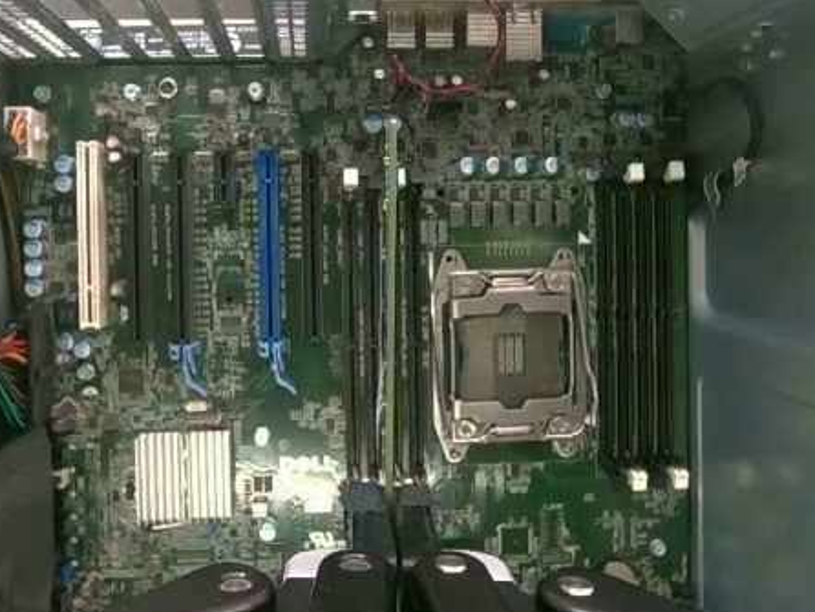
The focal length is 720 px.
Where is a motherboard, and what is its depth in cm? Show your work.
Position in the image: (322, 276)
Edge pixels: (56, 330), (684, 304)
Apparent size = √((684 − 56)² + (330 − 304)²) = 629 px
Actual size ≈ 30.8 cm
Depth = focal length × actual size / apparent size = 720 × 30.8 / 629 = 35.3 cm
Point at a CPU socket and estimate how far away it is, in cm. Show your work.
Position in the image: (512, 362)
Edge pixels: (506, 269), (517, 441)
Apparent size = √((517 − 506)² + (441 − 269)²) = 172 px
Actual size ≈ 8.4 cm
Depth = focal length × actual size / apparent size = 720 × 8.4 / 172 = 35.2 cm
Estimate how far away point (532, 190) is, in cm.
35.6
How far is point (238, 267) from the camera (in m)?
0.348
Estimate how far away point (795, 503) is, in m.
0.286
